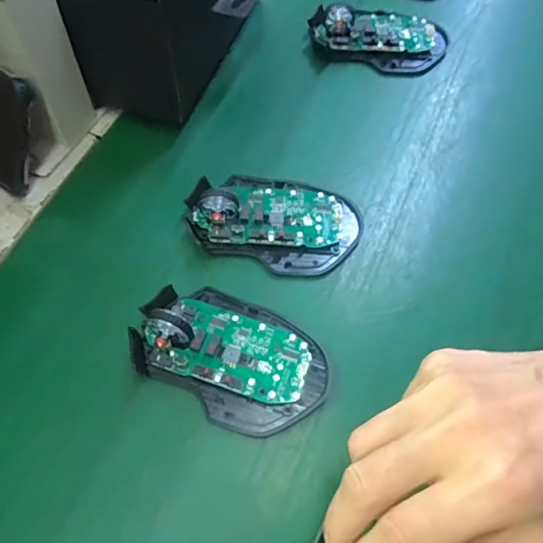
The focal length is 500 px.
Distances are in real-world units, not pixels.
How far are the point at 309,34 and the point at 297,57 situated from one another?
0.085 feet

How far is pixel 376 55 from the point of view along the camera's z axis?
1.456ft

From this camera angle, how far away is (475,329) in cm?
32.0

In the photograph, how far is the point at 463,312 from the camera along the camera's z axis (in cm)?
32.5

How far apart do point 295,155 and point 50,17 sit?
0.613ft

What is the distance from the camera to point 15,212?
0.346 meters

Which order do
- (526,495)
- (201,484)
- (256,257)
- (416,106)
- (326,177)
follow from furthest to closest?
(416,106) > (326,177) > (256,257) > (201,484) > (526,495)

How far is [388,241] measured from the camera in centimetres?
34.6

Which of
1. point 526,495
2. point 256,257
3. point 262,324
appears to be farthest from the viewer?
point 256,257

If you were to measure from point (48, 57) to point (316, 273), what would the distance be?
221 mm

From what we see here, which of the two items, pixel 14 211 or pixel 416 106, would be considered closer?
pixel 14 211

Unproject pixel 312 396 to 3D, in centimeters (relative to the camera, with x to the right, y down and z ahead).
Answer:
(2.4, 7.2, 28.5)

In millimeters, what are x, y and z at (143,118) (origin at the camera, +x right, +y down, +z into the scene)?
(-102, -121, 396)

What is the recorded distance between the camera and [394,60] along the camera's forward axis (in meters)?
0.441

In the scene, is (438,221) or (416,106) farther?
(416,106)

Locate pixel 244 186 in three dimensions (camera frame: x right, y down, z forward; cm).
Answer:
(-1.9, -6.0, 35.8)

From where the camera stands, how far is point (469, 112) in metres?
0.429

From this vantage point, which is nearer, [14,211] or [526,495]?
[526,495]

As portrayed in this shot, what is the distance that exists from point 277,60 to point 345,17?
6.7 cm

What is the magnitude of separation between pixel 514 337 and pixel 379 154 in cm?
16.8

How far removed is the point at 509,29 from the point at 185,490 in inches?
19.50

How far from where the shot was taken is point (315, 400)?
286 millimetres

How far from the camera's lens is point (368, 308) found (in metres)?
0.322
